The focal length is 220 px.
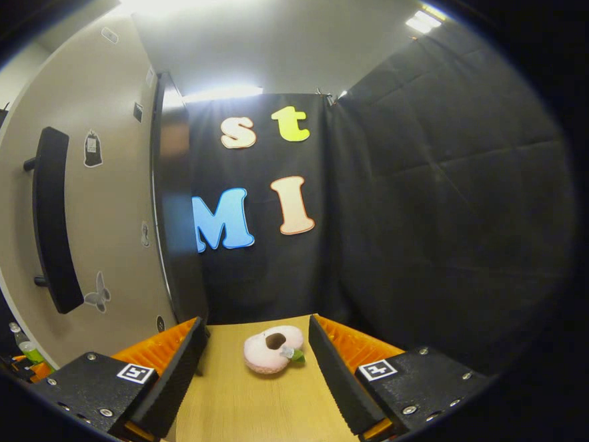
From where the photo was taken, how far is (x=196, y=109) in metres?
0.923

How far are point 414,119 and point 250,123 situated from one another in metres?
0.773

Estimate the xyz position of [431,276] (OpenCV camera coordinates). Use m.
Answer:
(0.431, 0.182, 0.537)

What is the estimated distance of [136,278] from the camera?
0.738ft

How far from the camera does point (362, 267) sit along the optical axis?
81.5cm

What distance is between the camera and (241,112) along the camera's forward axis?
97.6 centimetres

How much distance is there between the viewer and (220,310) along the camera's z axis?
0.835 metres

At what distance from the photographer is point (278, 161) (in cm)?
96.0

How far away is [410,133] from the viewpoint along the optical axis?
2.001 feet

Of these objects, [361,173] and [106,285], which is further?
[361,173]

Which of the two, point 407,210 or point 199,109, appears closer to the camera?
point 407,210

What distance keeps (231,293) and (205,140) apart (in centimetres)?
82.6

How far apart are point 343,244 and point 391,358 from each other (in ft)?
2.840

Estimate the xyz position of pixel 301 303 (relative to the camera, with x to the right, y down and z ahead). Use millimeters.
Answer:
(45, 418, 896)

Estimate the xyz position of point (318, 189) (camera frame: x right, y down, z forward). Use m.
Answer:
(0.113, -0.160, 0.965)

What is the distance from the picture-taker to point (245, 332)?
0.664m

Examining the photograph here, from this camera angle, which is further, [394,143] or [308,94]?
[308,94]

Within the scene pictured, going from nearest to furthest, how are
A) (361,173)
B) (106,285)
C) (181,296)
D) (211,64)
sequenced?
(106,285) < (181,296) < (361,173) < (211,64)

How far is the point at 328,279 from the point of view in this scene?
0.925 meters

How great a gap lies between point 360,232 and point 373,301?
1.034 ft

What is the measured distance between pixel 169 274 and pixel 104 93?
365 millimetres

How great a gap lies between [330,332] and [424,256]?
0.594m

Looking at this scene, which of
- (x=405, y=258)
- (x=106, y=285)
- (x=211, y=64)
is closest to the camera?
(x=106, y=285)
